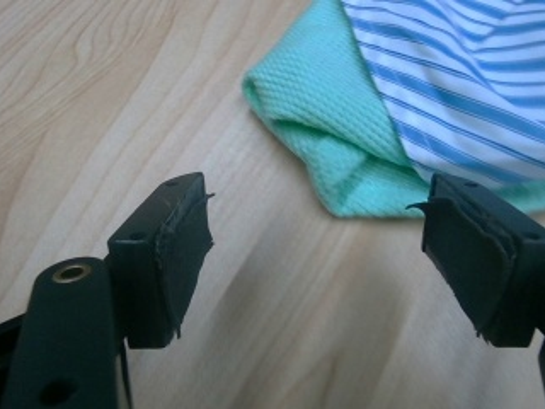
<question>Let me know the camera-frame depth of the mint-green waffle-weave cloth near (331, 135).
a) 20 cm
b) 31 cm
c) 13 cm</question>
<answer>c)</answer>
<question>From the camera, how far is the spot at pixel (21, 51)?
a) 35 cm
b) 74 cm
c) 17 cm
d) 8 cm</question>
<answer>c)</answer>
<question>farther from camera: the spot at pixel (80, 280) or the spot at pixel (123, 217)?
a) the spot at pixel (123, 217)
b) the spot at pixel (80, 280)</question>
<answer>a)</answer>
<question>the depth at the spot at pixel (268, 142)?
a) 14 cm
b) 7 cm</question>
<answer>a)</answer>
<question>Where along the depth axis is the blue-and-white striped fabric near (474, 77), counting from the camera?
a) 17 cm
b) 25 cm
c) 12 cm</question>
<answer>c)</answer>
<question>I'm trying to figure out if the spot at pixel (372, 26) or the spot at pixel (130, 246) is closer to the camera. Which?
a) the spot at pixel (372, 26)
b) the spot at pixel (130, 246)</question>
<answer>b)</answer>
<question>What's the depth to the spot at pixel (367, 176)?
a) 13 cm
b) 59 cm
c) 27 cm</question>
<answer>a)</answer>
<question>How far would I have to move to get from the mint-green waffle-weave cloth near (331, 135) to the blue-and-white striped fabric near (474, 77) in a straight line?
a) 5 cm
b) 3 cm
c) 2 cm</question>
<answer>a)</answer>
